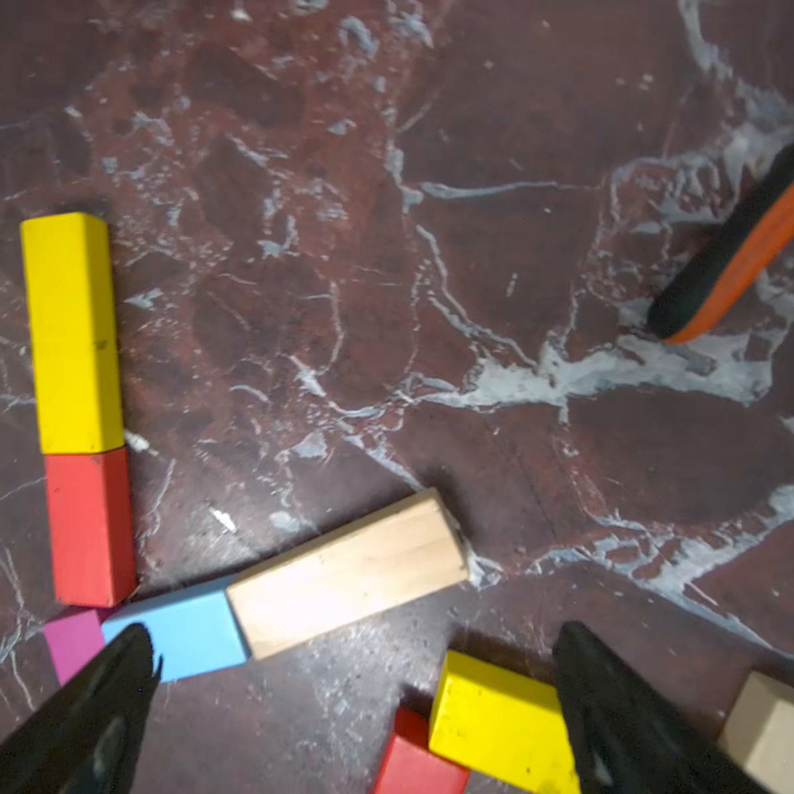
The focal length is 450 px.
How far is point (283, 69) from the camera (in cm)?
17.2
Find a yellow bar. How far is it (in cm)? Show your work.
Pixel: (63, 241)
Edges: (32, 337), (115, 330)
Size in the image = sqrt((115 - 32)^2 + (337 - 330)^2) = 83 px
Real size: about 3.3 cm
Depth = focal length * real size / size in the image = 450 * 3.3 / 83 = 17.9 cm
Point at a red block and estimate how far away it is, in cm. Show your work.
Pixel: (90, 497)
Edges: (85, 454), (97, 606)
Size in the image = sqrt((97 - 85)^2 + (606 - 454)^2) = 152 px
Real size: about 6.0 cm
Depth = focal length * real size / size in the image = 450 * 6.0 / 152 = 17.8 cm
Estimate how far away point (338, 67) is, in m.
0.168
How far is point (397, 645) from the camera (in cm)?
17.7
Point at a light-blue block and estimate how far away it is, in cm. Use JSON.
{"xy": [186, 618], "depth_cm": 17.9}
